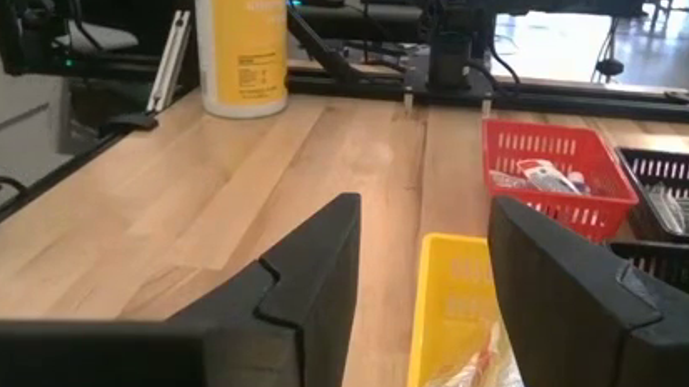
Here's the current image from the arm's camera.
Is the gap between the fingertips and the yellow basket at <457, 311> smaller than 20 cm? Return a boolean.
False
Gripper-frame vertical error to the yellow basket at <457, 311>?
17.6 cm down
